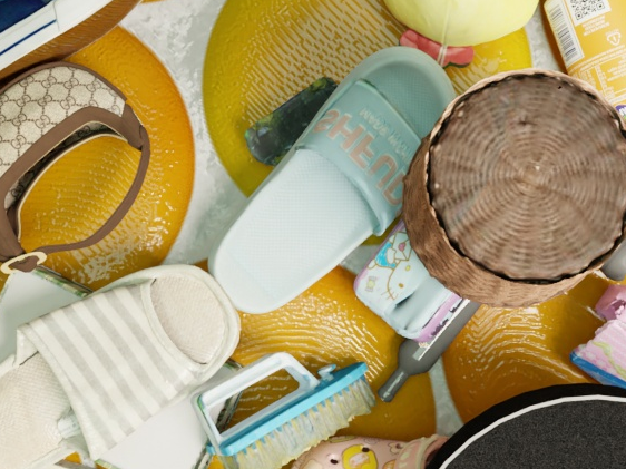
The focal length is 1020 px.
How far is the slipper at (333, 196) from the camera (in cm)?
78.0
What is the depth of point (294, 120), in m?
0.81
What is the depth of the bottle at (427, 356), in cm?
79.4
